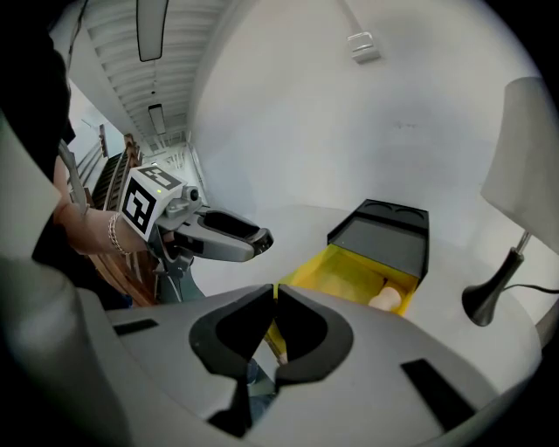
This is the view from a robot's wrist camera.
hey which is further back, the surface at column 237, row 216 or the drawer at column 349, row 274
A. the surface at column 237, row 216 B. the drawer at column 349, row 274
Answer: B.
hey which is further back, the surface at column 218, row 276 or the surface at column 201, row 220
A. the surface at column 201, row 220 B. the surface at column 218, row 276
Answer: B.
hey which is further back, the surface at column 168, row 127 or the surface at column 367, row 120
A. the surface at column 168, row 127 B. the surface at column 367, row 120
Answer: A.
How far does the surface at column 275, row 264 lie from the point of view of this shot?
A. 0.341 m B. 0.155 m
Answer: A.
